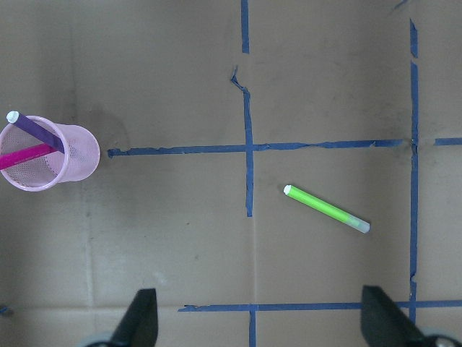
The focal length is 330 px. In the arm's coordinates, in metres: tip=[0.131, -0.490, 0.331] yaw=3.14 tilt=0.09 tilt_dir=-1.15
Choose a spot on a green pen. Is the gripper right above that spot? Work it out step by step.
Green pen: at (292, 191)
Spot straight below the gripper: (250, 210)
Offset right in the image ≈ 0.062 m
Offset up in the image ≈ 0.028 m
Image right, in the arm's axes = (cos(yaw), sin(yaw)) = (cos(3.14), sin(3.14)) = (-1.000, 0.002)
Image up, in the arm's axes = (-sin(yaw), cos(yaw)) = (-0.002, -1.000)
Move = offset right · image right + offset up · image up = 0.062 · (-1.000, 0.002) + 0.028 · (-0.002, -1.000) = (-0.062, -0.028) m
Target = tip + move = (0.131, -0.490) + (-0.062, -0.028) = (0.069, -0.518) m
Length of the move = √((-0.062)² + (-0.028)²) = 0.068 m
Lined up (within 0.02 m)? 0.068 ≥ 0.02, so no
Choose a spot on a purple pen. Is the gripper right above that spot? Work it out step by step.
Purple pen: at (15, 117)
Spot straight below the gripper: (250, 210)
Offset right in the image ≈ -0.263 m
Offset up in the image ≈ 0.126 m
Image right, in the arm's axes = (cos(yaw), sin(yaw)) = (cos(3.14), sin(3.14)) = (-1.000, 0.002)
Image up, in the arm's axes = (-sin(yaw), cos(yaw)) = (-0.002, -1.000)
Move = offset right · image right + offset up · image up = -0.263 · (-1.000, 0.002) + 0.126 · (-0.002, -1.000) = (0.263, -0.127) m
Target = tip + move = (0.131, -0.490) + (0.263, -0.127) = (0.394, -0.617) m
Length of the move = √(0.263² + (-0.127)²) = 0.292 m
Lined up (within 0.02 m)? 0.292 ≥ 0.02, so no
